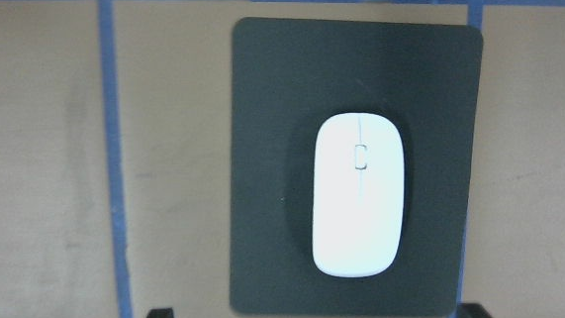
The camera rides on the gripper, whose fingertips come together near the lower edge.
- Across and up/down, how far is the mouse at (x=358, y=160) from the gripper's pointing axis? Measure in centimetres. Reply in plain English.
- In the tool frame, pointing the fingers straight at the mouse at (x=358, y=160) calls for a shift of 4 centimetres right and 4 centimetres up.
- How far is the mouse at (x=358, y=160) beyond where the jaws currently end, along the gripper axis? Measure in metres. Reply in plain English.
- The gripper's remaining advance to be level with the mouse at (x=358, y=160) is 0.13 metres.
